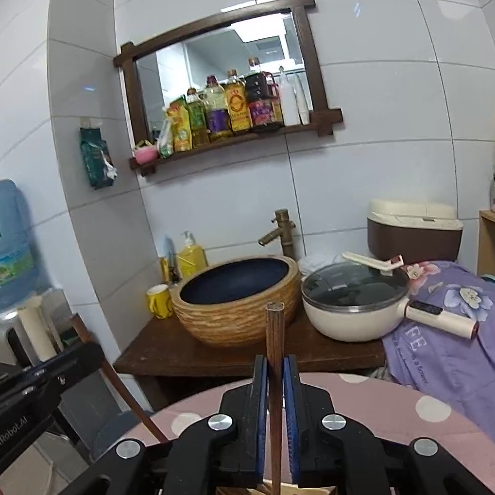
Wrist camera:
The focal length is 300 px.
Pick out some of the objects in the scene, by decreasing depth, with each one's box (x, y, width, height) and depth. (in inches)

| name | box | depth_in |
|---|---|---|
| yellow soap bottle | [177, 231, 31, 49] | 41.9 |
| yellow mug | [146, 284, 27, 35] | 40.6 |
| bronze faucet | [258, 208, 38, 52] | 37.7 |

